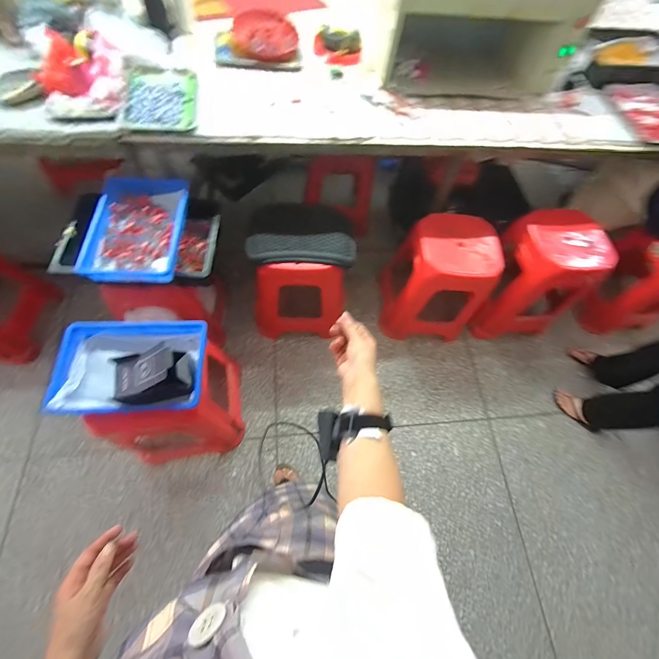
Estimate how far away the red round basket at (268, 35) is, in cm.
112.9
